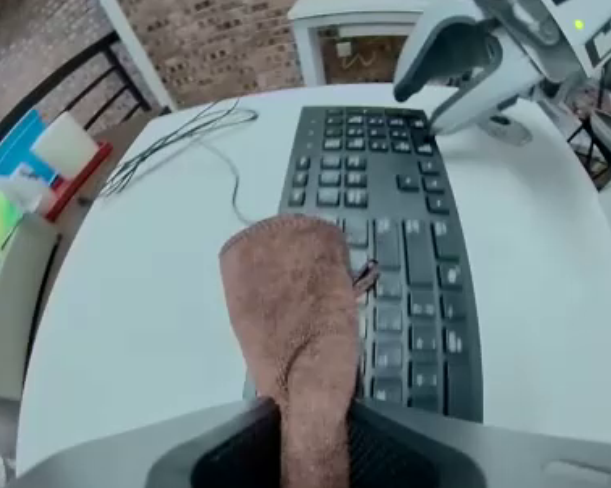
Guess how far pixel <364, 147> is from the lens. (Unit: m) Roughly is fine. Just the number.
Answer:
0.19
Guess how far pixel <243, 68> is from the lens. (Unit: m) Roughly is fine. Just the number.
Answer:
1.56
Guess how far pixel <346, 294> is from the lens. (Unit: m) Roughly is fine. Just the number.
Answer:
0.11
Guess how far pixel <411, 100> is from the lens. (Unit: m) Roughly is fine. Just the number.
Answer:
0.26
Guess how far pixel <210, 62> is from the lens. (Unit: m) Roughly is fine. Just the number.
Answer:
1.52
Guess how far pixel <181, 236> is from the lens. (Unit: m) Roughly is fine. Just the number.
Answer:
0.20
